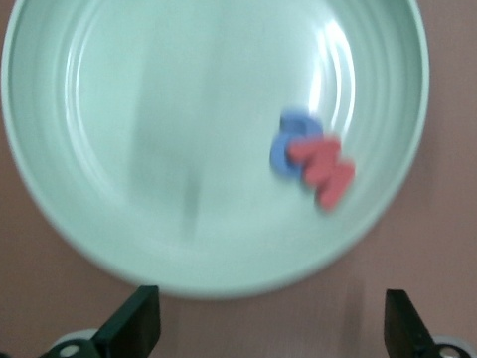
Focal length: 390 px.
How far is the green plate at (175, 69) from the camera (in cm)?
18.0
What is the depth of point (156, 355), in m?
0.202
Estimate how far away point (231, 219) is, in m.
0.195
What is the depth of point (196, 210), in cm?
19.6
